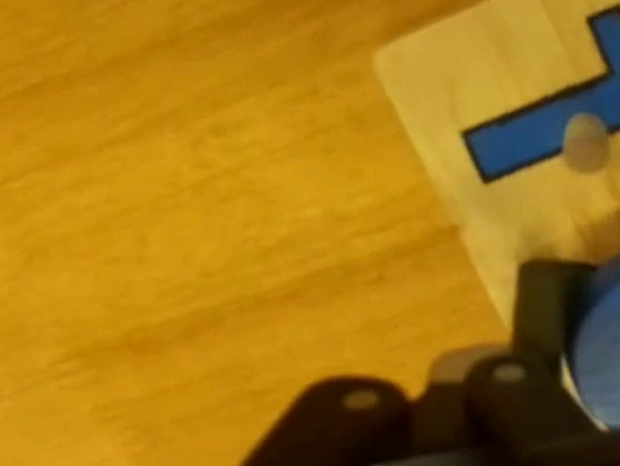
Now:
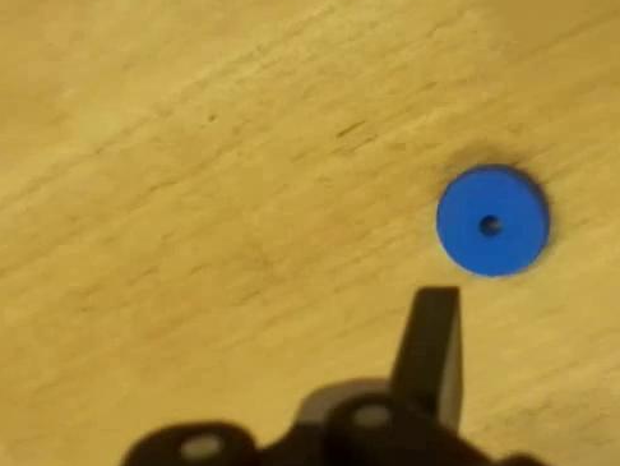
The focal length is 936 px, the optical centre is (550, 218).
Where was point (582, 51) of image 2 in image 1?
out of view
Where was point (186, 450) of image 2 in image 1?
on the gripper
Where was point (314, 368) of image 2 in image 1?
out of view
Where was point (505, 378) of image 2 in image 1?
out of view
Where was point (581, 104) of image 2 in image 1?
out of view
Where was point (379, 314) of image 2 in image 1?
out of view
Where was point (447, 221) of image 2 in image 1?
out of view
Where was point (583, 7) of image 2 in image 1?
out of view
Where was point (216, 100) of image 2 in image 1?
out of view
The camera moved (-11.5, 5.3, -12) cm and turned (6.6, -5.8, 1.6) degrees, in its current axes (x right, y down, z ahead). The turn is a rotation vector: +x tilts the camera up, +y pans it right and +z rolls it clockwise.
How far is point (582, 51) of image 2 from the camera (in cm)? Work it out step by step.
In image 1: out of view, so can't triangulate
Depth by eye ≈ 30.0 cm
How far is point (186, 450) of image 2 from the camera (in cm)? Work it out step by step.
In image 1: it moves with the camera, so can't triangulate
Depth by eye ≈ 10.3 cm
